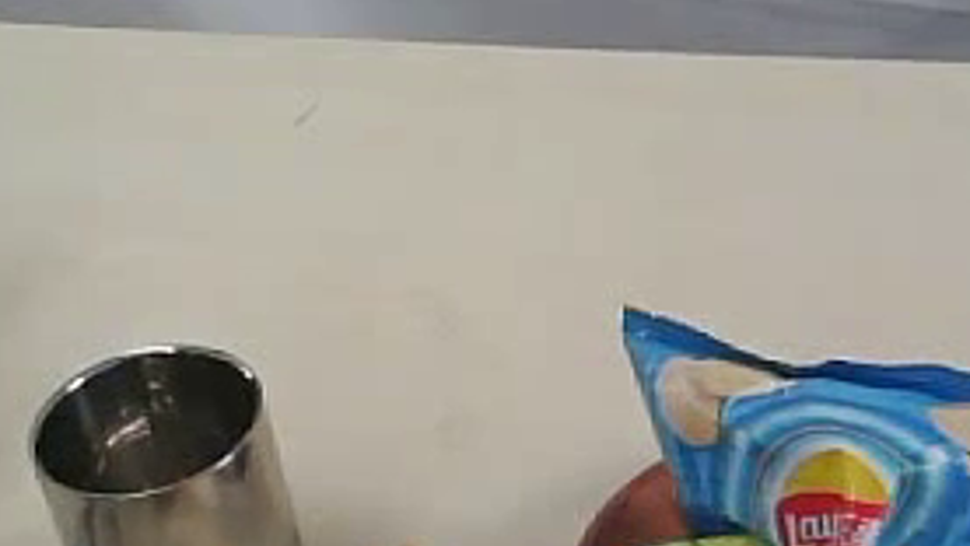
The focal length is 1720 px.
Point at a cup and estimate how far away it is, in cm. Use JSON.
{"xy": [152, 449], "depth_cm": 52.2}
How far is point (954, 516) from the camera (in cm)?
42.4
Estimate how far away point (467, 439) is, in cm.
57.5
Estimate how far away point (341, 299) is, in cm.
65.1
